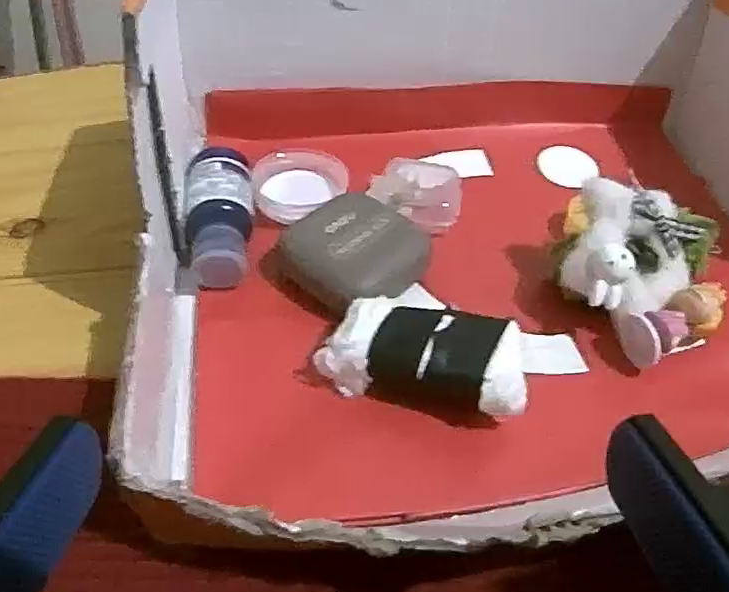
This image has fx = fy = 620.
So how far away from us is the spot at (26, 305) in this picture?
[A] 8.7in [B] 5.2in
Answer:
A
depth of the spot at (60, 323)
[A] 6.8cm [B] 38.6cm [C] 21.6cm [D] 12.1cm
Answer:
C
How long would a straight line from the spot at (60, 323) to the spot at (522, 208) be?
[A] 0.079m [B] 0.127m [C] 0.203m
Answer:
C
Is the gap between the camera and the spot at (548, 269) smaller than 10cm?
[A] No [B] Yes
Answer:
A
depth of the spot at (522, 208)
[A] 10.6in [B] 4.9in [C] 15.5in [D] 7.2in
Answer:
A
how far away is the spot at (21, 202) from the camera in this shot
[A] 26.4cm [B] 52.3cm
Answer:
A
